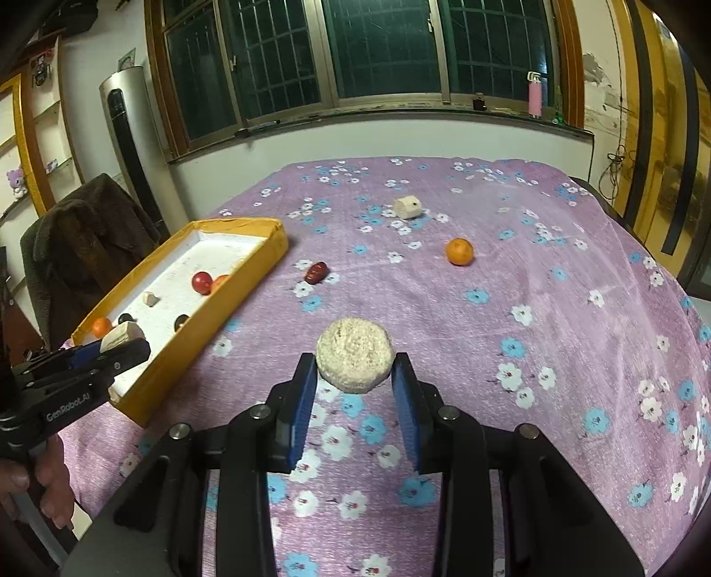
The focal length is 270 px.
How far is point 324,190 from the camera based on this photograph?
0.526m

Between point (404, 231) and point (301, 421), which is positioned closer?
point (301, 421)

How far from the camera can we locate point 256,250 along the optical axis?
0.298 metres

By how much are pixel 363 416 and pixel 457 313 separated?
12.5 centimetres

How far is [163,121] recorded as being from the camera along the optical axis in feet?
4.403

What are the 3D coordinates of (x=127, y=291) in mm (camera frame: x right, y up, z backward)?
(-349, 1, -319)

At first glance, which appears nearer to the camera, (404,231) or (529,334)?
(529,334)

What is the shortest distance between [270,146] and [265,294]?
1.397 metres

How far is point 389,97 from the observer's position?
111.6 centimetres

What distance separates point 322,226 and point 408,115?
1.021m

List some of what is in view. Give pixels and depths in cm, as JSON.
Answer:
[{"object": "cloth", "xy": [511, 289], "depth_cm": 24.5}, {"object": "tray", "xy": [222, 302], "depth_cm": 26.1}, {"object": "date", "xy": [316, 272], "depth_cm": 29.5}]

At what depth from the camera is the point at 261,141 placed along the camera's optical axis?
1351mm

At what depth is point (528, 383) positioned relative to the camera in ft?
0.559

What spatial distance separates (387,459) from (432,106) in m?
1.340

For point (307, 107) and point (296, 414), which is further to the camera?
point (307, 107)

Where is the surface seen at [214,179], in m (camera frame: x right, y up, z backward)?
(-0.955, 0.782, -1.612)

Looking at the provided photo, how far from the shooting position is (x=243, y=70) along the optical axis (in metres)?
1.199

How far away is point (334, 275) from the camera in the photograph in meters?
0.305
